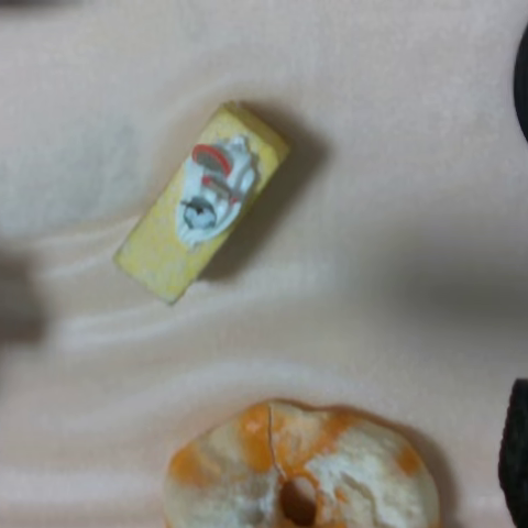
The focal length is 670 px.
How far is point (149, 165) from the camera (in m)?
0.245
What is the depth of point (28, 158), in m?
0.252
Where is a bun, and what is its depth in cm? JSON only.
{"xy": [301, 468], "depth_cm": 25.6}
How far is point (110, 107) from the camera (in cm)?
24.2
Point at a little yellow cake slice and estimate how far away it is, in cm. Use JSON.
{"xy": [202, 204], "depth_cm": 20.6}
